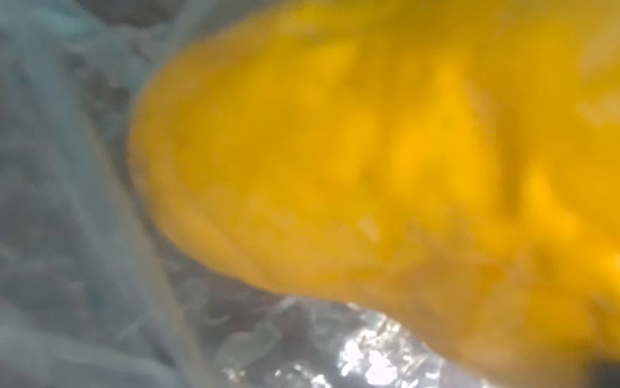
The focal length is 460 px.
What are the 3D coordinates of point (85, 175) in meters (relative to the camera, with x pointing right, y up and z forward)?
(-0.031, 0.002, 0.074)

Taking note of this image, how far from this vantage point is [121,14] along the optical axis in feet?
0.24

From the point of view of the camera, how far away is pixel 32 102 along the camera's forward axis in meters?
0.07

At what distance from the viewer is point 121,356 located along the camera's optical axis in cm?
7.8

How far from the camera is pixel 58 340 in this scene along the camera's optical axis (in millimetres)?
75

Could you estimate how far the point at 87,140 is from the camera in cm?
7.4

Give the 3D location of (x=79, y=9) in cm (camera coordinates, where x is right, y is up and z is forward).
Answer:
(-3.0, 2.3, 7.3)

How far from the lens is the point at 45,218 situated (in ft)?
0.24

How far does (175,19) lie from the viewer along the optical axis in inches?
3.00

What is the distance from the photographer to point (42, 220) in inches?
2.89

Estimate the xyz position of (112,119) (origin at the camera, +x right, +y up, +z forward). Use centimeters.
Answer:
(-2.8, 0.9, 7.5)

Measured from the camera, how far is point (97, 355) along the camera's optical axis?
77 millimetres
